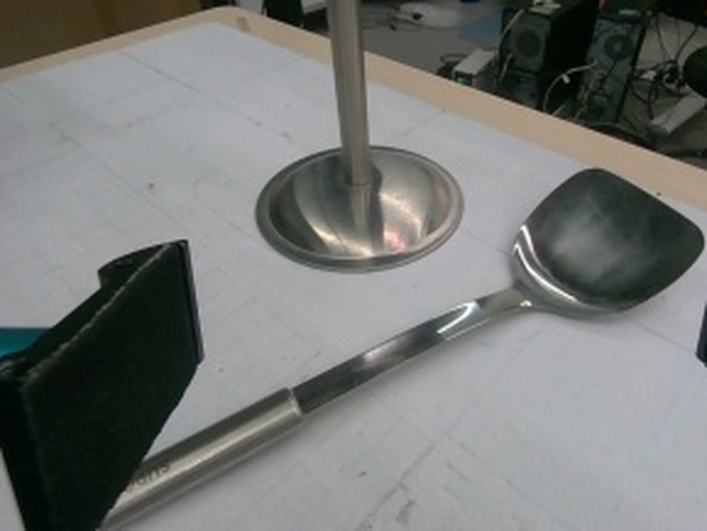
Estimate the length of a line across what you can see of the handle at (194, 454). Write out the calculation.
Real size ≈ 1.9 cm
Opposite edges: (186, 440), (207, 478)
Apparent size = √((207 − 186)² + (478 − 440)²) = 43 px
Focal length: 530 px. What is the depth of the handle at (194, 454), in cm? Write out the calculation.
Distance = focal length × real size / apparent size = 530 × 1.9 / 43 = 23.4 cm
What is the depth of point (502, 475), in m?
0.23
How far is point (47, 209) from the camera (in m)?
0.39
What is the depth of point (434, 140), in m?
0.45
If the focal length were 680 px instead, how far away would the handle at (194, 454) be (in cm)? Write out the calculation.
Distance = focal length × real size / apparent size = 680 × 1.9 / 43 = 30.0 cm
